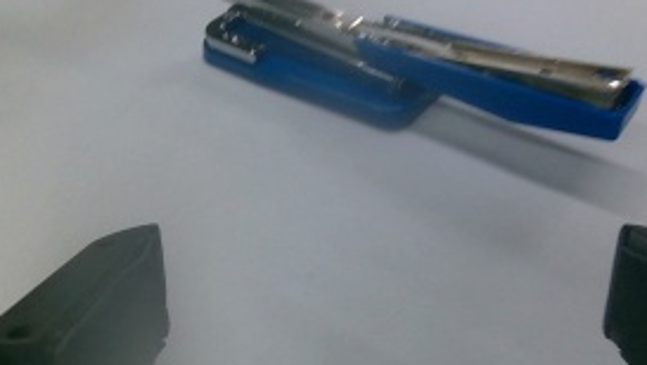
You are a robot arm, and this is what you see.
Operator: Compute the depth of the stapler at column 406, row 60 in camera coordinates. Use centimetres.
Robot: 21.7 cm.
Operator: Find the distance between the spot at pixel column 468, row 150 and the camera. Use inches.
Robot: 8.5 in.
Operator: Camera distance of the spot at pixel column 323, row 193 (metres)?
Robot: 0.208 m.
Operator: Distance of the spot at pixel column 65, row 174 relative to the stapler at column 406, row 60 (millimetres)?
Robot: 160 mm.
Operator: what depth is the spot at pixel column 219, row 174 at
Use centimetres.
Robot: 22.3 cm.
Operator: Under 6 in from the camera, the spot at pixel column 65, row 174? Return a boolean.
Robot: False
